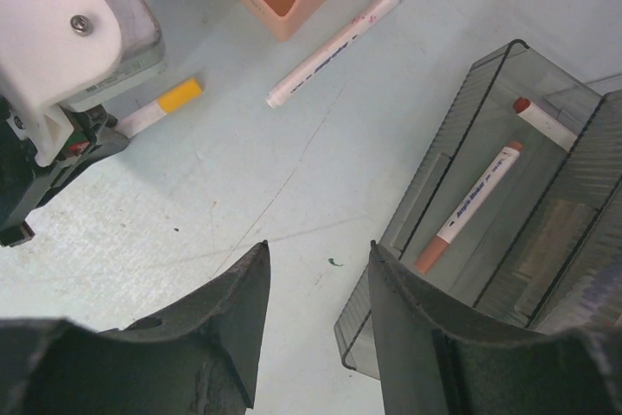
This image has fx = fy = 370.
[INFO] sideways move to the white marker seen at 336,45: Right: 12 millimetres.
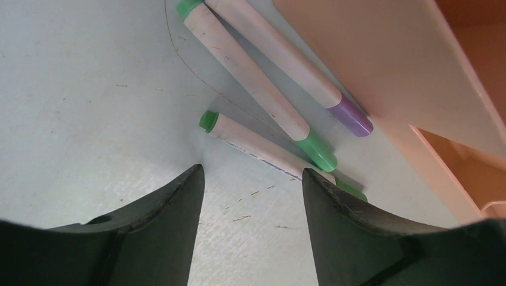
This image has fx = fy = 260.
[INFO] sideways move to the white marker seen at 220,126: Left: 16 millimetres.
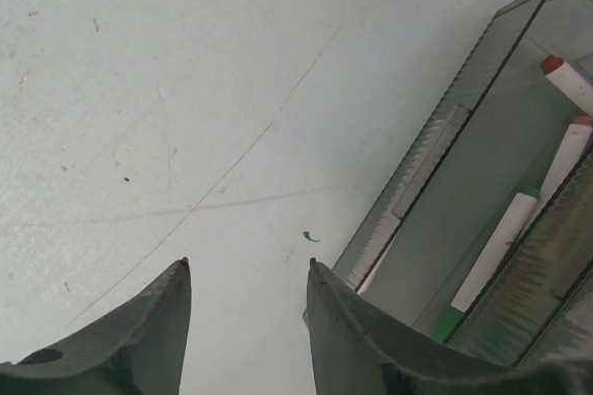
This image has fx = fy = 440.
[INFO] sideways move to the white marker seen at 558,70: Right: 193 millimetres.
